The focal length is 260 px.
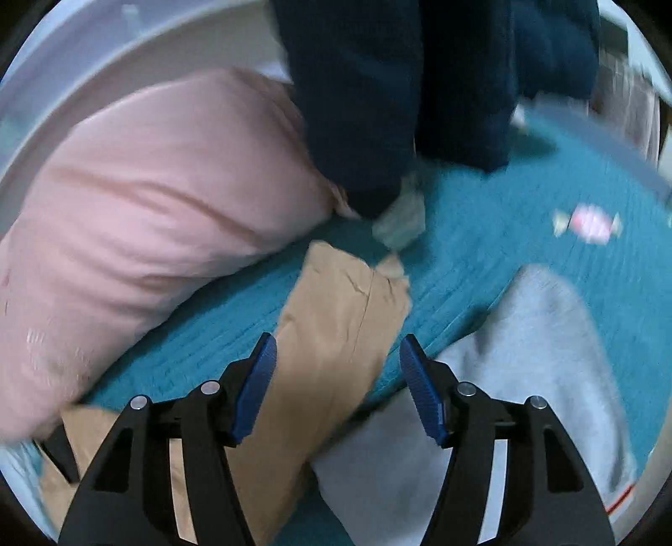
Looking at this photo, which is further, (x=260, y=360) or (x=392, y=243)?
(x=392, y=243)

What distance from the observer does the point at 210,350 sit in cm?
26.9

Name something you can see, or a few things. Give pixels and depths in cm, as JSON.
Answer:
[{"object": "tan sleeve", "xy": [336, 315], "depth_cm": 16.9}]

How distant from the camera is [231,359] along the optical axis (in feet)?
0.851

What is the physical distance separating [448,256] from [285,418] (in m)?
0.244

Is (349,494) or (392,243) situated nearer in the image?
(349,494)

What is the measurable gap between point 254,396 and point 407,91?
163mm

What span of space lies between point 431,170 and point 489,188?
0.326 feet

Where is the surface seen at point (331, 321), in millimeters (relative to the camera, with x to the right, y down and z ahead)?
(-3, 31, 167)

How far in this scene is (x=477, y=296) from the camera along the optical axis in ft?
0.825

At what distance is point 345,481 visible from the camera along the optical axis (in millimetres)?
115

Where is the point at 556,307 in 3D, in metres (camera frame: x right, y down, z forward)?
(0.173, 0.026, 0.146)

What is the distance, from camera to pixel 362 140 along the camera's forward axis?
14.0cm

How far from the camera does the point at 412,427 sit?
5.10 inches

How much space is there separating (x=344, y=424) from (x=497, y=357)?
11.0 cm

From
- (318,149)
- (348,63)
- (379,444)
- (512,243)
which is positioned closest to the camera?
(348,63)

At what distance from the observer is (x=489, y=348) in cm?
14.7

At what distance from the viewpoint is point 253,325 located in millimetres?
280
